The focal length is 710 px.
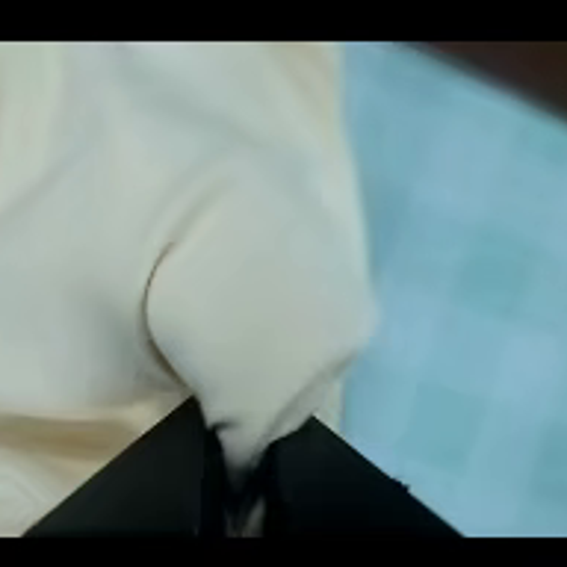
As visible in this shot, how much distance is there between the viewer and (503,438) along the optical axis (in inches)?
14.19

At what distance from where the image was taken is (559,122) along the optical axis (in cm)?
36.7

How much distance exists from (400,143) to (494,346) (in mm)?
110

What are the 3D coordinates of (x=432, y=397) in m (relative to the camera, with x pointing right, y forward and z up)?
(0.073, 0.349, -0.056)

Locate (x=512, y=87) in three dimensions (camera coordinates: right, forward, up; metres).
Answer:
(0.114, 0.363, 0.098)

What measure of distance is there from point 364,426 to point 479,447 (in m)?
0.06

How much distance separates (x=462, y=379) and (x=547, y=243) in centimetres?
7.9

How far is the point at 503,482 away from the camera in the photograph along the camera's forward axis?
14.29 inches

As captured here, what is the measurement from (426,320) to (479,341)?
0.03 meters

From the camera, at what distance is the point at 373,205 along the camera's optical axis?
341 millimetres

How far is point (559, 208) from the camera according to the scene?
361mm

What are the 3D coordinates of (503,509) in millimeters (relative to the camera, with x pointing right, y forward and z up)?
(112, 364, -115)

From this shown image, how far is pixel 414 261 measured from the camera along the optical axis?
1.130ft

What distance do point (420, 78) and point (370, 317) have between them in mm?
120

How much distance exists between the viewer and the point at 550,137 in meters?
0.36

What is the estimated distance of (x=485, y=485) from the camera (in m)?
0.36

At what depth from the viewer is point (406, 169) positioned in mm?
346
